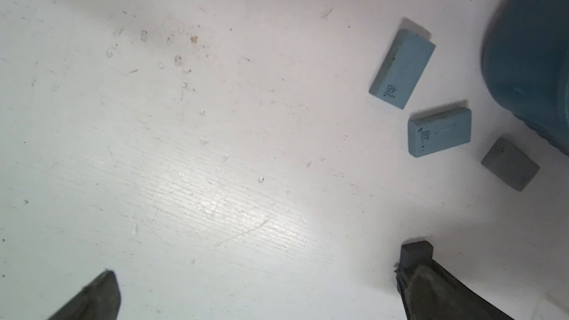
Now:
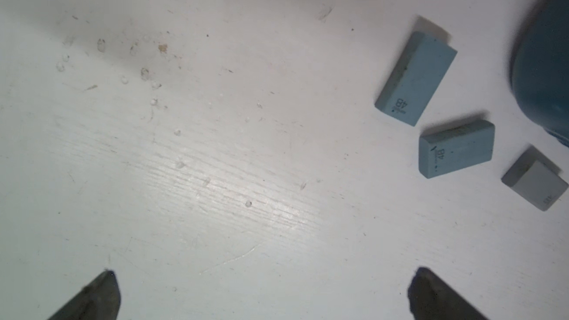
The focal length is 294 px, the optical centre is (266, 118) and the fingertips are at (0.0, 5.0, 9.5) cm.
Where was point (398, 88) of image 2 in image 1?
[388, 75]
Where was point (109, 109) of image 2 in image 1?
[146, 90]
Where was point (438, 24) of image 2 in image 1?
[420, 24]
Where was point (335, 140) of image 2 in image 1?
[336, 122]
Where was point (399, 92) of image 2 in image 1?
[389, 79]
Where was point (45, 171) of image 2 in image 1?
[88, 145]
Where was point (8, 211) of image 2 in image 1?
[53, 181]
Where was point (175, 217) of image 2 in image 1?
[197, 191]
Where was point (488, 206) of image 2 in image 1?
[471, 187]
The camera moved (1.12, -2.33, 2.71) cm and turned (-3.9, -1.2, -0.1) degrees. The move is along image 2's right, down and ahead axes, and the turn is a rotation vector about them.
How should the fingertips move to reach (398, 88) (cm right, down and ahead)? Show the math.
Match in image 1: (388, 75)
Lens distortion: small
Corrected for the turn = (388, 75) rotated by (3.9, 1.2, 0.1) degrees = (397, 54)
Disparity in y = 54 - 88 = -34 px
Pixels from centre = 54 - 118 = -64 px
Depth = (focal length * move down - pixels from centre * move ahead) / disparity = (294 * (-2.33) - (-64) * 2.71) / (-34) = (-685.02 - (-173.44)) / (-34) = -511.58 / (-34) = 15.0 cm
Right of the camera = (x - centre x) * depth / focal length = (398 - 266) * 15.0 / 294 = 6.7 cm
Down from the camera = (y - centre y) * depth / focal length = (88 - 118) * 15.0 / 294 = -1.5 cm
From the fingertips = (right, down, depth) - fingertips = (6.7, -1.5, 15.0) - (0.0, 5.0, 9.5) = (6.7, -6.5, 5.5) cm
Would the fingertips close on that exact spot? no
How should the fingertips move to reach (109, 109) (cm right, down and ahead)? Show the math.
Match in image 1: (146, 90)
Lens distortion: small
Corrected for the turn = (146, 90) rotated by (3.9, 1.2, 0.1) degrees = (152, 70)
Disparity in x = 152 - 109 = 43 px
Pixels from centre = 152 - 266 = -114 px
Depth = (focal length * move right - pixels from centre * move ahead) / disparity = (294 * 1.12 - (-114) * 2.71) / 43 = (329.28 - (-308.94)) / 43 = 638.22 / 43 = 14.8 cm
Right of the camera = (x - centre x) * depth / focal length = (109 - 266) * 14.8 / 294 = -7.9 cm
Down from the camera = (y - centre y) * depth / focal length = (109 - 118) * 14.8 / 294 = -0.5 cm
From the fingertips = (right, down, depth) - fingertips = (-7.9, -0.5, 14.8) - (0.0, 5.0, 9.5) = (-7.9, -5.5, 5.3) cm
Would the fingertips close on that exact spot? no
